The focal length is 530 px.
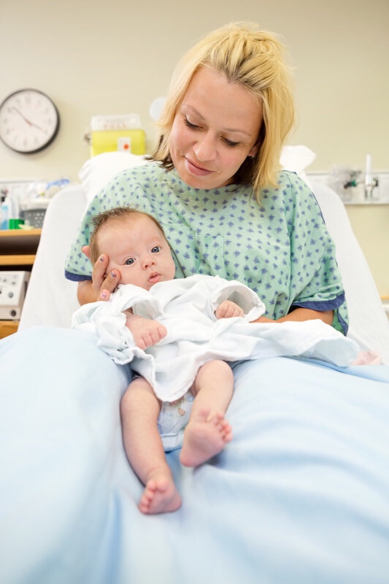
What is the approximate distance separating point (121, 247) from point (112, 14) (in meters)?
2.63

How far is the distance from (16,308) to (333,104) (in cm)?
211

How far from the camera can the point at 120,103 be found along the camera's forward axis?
3166mm

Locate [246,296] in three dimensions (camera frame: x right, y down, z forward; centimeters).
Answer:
(11, 1, 110)

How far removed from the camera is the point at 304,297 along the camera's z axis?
1.32 meters

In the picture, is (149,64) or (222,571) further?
(149,64)

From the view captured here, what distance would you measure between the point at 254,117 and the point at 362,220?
6.67 ft

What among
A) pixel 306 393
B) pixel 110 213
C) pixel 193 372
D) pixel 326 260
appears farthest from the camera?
pixel 326 260

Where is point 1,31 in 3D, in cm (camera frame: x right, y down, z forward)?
(-118, -159, 322)

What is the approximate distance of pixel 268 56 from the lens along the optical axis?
1226mm

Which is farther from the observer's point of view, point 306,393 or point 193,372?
point 193,372

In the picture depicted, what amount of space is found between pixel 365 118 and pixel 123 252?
2441mm

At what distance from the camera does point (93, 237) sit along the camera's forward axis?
1.16 m

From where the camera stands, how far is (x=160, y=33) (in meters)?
3.15

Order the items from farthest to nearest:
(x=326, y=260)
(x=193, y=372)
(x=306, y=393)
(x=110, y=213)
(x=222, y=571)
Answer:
(x=326, y=260)
(x=110, y=213)
(x=193, y=372)
(x=306, y=393)
(x=222, y=571)

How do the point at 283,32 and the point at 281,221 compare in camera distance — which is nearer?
the point at 281,221

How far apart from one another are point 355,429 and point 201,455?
19cm

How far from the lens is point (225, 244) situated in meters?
1.27

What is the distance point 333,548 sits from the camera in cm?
50

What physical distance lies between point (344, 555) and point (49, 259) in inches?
58.8

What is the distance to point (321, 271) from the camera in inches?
53.6

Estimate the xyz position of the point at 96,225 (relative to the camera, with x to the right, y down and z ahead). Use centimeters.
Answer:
(-22, -15, 118)

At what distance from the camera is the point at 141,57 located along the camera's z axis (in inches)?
124
